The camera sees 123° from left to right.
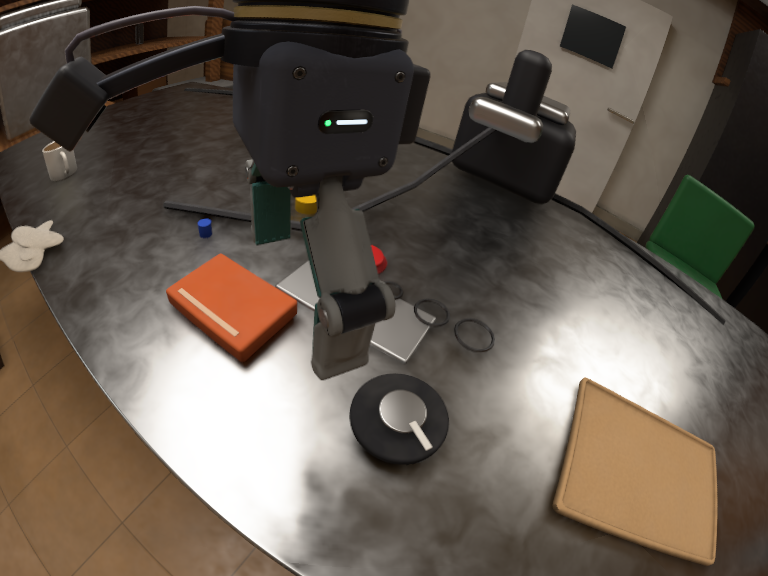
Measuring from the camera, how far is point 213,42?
3.51 inches

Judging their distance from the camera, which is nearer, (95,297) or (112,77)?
(112,77)

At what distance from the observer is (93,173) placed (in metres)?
0.674

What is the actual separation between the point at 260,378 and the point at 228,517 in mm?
168

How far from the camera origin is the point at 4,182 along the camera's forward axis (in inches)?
23.38

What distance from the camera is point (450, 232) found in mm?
707

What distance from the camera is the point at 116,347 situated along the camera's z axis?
0.372m

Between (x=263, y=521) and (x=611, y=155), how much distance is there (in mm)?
3468

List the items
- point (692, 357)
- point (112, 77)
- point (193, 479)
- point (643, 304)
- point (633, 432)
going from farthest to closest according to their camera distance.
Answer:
point (643, 304), point (692, 357), point (633, 432), point (193, 479), point (112, 77)

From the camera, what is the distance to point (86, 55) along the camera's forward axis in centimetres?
108.2

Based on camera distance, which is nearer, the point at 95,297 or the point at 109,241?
the point at 95,297

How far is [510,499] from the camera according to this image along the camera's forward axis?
331 millimetres

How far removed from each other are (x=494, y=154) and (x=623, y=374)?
1.948 ft

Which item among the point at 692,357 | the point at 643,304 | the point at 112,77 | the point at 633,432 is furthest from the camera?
the point at 643,304

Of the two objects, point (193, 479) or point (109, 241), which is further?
point (109, 241)

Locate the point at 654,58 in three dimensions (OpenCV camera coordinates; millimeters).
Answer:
(2247, -1906, 1916)

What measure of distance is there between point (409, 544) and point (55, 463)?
137.4cm

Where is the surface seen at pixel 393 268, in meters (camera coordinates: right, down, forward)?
(0.016, -0.032, 0.589)

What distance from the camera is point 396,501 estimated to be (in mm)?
317

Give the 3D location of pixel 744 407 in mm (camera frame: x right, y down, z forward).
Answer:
(807, 267, 471)

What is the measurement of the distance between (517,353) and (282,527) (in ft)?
1.277

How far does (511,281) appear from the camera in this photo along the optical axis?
624 millimetres

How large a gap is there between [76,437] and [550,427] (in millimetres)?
1490
